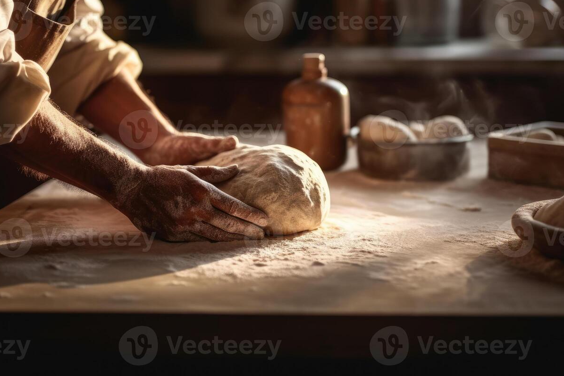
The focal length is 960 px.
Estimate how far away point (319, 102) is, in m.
1.615
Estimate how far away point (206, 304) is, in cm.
108.8
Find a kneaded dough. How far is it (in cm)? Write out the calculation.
Position in the image: (277, 186)
Edges: (217, 155), (327, 214)
Apparent size = sqrt((327 - 217)^2 + (214 - 155)^2) = 125 px
Real size: about 17.2 cm
Depth = focal length * real size / apparent size = 960 * 17.2 / 125 = 132.1 cm
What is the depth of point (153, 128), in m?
1.559
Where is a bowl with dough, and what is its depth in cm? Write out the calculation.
Position in the image: (412, 149)
Edges: (357, 146), (467, 150)
Apparent size = sqrt((467 - 357)^2 + (150 - 146)^2) = 110 px
Real size: about 18.1 cm
Depth = focal length * real size / apparent size = 960 * 18.1 / 110 = 158.0 cm
